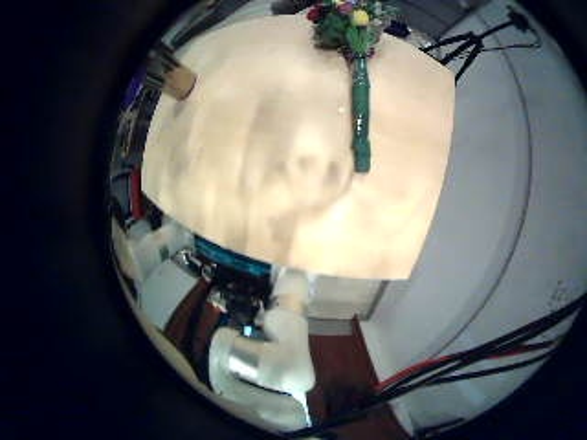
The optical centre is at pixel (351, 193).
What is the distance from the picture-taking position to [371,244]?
347mm

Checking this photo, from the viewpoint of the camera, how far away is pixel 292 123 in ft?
0.890

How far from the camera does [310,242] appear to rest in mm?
313

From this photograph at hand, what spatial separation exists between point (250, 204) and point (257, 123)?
0.187 meters

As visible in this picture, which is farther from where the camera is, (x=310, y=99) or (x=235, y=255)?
(x=235, y=255)

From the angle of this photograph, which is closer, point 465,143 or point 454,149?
point 465,143

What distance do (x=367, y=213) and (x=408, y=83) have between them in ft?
1.276

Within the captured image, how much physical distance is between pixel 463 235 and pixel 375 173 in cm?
72.1

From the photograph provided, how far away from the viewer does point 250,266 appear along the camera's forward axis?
0.334 meters

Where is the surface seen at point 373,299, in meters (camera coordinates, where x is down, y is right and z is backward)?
(1.119, 0.217, -1.214)

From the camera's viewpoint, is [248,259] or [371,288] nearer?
[248,259]

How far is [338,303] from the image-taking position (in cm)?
114.3

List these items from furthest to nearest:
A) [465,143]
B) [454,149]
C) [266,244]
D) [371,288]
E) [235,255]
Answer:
[371,288] → [454,149] → [465,143] → [235,255] → [266,244]

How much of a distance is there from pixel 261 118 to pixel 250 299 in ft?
1.917

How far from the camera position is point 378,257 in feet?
1.171

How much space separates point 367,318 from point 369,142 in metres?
1.797

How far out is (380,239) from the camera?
350 mm

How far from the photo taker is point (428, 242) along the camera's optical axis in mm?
878

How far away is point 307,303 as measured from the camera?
0.259 metres

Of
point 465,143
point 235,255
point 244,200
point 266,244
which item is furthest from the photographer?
point 465,143

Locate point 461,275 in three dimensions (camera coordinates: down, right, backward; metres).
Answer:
(0.459, 0.606, -0.560)

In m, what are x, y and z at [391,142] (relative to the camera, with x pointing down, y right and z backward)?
(-0.129, 0.097, -0.323)

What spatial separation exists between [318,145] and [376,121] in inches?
6.02
